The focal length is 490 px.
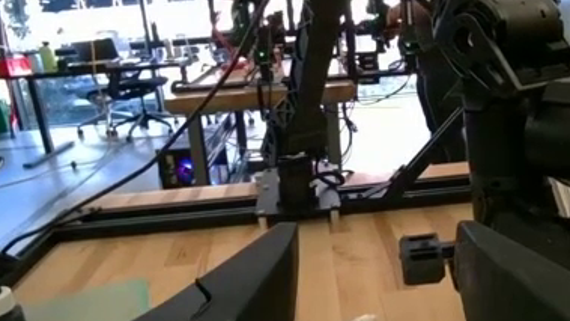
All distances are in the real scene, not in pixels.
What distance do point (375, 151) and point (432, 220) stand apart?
2.196m

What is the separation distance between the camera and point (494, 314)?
3.23 inches

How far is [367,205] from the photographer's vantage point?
73.3 cm

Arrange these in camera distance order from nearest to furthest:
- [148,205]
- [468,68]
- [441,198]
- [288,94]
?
[468,68] < [288,94] < [441,198] < [148,205]

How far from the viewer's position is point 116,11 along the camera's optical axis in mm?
4087

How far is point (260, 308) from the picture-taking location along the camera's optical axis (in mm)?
74

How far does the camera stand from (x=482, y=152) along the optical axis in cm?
34.0

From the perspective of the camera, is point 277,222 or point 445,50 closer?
point 445,50

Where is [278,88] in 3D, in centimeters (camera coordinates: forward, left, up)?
(191.2, 1.8, 28.0)

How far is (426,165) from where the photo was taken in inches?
29.07

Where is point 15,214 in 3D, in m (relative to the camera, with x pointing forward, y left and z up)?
(3.170, 1.647, -0.335)

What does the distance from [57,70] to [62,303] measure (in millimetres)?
3704

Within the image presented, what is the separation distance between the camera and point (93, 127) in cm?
467.0

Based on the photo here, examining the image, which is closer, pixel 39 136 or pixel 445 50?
pixel 445 50

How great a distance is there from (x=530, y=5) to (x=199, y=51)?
12.303 ft

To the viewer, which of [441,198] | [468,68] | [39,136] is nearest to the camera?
[468,68]

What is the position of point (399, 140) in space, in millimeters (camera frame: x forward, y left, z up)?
(2980, -715, 121)

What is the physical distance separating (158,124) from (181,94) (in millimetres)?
2780

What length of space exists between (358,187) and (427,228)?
0.154m

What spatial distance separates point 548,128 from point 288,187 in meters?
0.477

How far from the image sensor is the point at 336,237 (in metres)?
0.663

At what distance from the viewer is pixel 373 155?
279.6 centimetres

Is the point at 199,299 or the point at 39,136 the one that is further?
the point at 39,136
